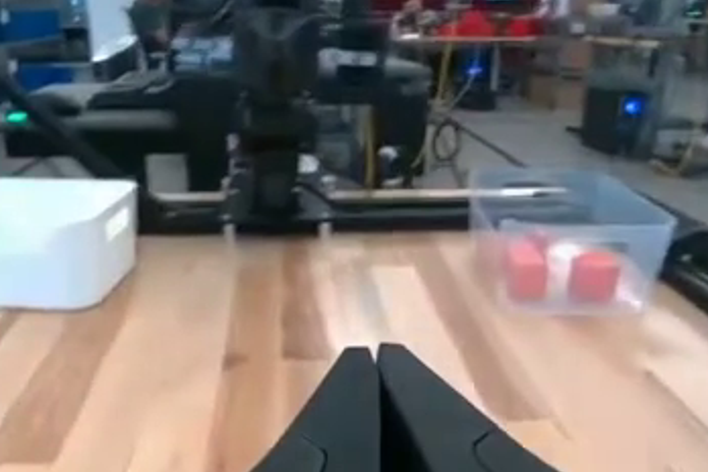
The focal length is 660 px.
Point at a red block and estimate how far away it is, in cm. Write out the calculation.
Pixel: (595, 267)
Endpoints: (568, 276), (619, 276)
Size in the image = 619 − 568 = 51 px
True size ≈ 4.1 cm
Depth = focal length × true size / size in the image = 660 × 4.1 / 51 = 53.1 cm
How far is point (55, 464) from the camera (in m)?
0.37
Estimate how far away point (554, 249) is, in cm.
53.7
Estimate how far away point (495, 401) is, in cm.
43.1
